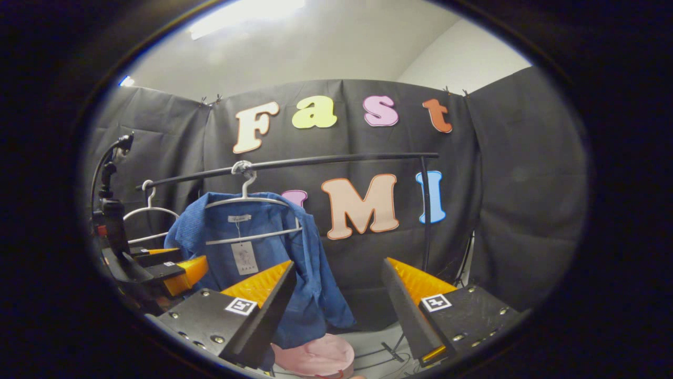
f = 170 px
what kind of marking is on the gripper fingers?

Each front finger has a square black-and-white fiducial-style tag on it.

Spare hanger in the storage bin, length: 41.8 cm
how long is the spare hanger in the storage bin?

41.8 cm

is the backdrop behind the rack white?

No, it's black

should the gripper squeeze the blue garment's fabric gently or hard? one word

Gently

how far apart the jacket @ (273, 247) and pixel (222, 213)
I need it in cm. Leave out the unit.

15.8

